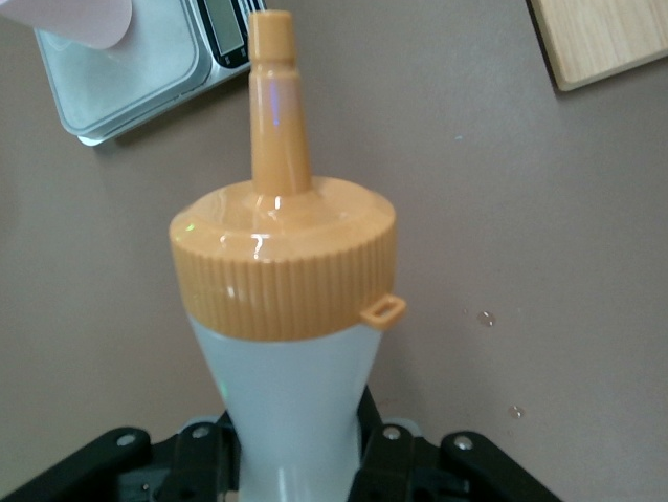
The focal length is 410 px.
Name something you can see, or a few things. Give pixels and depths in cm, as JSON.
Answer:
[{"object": "bottle", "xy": [287, 314], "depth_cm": 7.3}, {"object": "scale", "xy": [136, 87], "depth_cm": 32.4}]

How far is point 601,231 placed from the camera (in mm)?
265

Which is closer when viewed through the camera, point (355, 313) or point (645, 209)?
point (355, 313)

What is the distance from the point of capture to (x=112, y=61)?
0.328 m

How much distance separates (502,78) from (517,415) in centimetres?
23.8

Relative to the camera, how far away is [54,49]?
1.124ft

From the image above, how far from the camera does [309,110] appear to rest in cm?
31.9

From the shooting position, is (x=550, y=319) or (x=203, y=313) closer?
(x=203, y=313)

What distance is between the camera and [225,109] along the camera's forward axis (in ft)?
1.119

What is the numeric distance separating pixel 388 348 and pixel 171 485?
23.9 centimetres

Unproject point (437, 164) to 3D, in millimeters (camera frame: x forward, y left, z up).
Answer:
(294, -75, 63)

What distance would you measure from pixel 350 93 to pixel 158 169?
7.28 inches

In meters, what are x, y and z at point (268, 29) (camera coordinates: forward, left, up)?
(0.084, 0.014, 0.046)

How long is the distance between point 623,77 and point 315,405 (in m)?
0.293

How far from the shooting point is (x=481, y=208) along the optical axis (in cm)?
28.7

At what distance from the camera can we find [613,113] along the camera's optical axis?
0.852 feet

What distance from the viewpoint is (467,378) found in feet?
0.972

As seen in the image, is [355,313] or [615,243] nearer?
[355,313]
